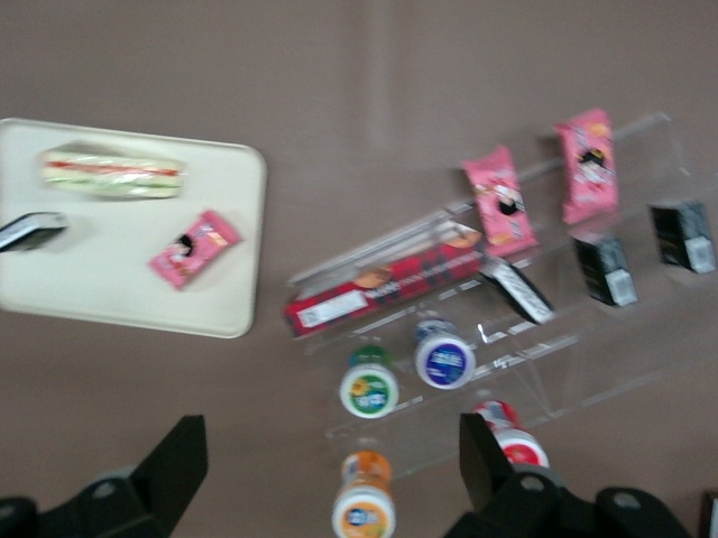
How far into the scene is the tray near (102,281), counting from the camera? Its depth is about 61.2 centimeters.
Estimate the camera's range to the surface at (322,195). Around 58.2 centimeters.
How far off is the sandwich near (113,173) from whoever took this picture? Its depth is about 58.1 centimeters.
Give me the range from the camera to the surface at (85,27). 56.5 centimeters or so.
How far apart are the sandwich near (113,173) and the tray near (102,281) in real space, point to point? ~15.5 centimeters
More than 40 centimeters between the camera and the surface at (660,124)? Yes
